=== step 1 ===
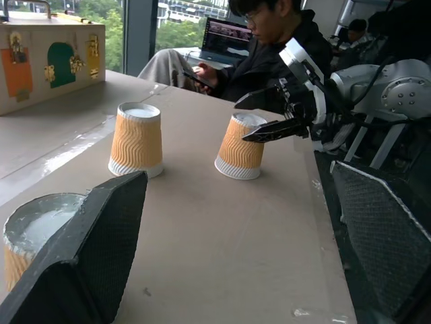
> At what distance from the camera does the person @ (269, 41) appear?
About 94 centimetres
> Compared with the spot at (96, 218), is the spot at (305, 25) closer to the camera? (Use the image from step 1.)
Nope
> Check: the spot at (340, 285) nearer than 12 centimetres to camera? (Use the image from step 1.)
Nope
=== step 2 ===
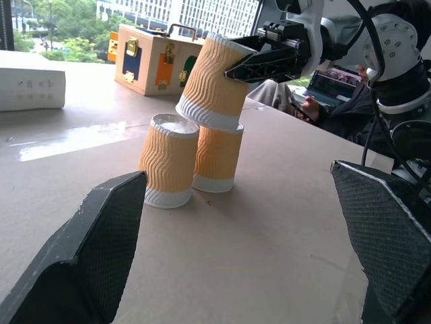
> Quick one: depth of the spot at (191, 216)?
About 29 centimetres
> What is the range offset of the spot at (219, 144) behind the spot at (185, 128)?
About 4 centimetres
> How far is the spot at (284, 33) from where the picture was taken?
About 29 centimetres
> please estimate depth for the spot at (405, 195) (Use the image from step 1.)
About 7 centimetres
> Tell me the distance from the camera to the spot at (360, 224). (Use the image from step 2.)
About 8 centimetres
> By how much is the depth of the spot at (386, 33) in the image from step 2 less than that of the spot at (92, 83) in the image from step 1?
32 centimetres
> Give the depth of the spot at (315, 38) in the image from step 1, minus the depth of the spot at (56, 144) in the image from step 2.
57 centimetres
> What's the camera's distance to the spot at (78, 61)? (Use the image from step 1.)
About 55 centimetres
